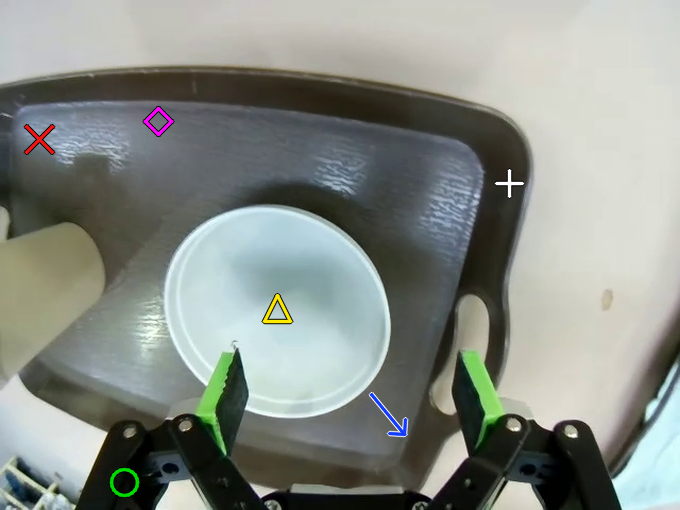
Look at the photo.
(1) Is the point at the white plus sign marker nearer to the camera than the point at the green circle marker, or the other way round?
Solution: the point at the green circle marker
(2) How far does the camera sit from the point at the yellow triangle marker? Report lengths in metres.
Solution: 0.231 meters
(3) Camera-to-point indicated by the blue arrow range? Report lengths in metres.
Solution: 0.267 meters
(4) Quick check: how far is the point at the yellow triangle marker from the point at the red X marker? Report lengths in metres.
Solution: 0.229 meters
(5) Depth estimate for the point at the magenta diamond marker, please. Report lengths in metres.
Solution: 0.210 meters
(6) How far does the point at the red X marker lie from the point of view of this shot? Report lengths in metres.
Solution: 0.218 meters
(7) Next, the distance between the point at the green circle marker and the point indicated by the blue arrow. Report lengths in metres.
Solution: 0.228 meters
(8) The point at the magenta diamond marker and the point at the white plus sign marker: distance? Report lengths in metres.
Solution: 0.209 meters
